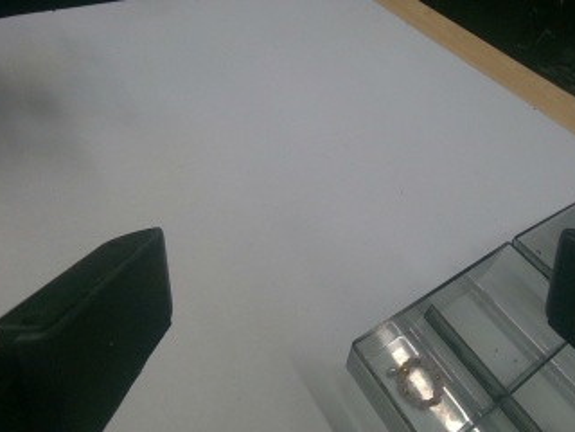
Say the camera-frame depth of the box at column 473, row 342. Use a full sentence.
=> The depth of the box at column 473, row 342 is 9.2in.
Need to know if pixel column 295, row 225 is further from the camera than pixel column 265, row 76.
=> no
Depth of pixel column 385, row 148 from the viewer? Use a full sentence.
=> Pixel column 385, row 148 appears at a camera distance of 13.6in.
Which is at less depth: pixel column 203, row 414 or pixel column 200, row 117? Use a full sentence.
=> Between pixel column 203, row 414 and pixel column 200, row 117, the lens is nearest to pixel column 203, row 414.
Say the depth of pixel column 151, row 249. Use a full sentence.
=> The distance between the lens and pixel column 151, row 249 is 3.3in.
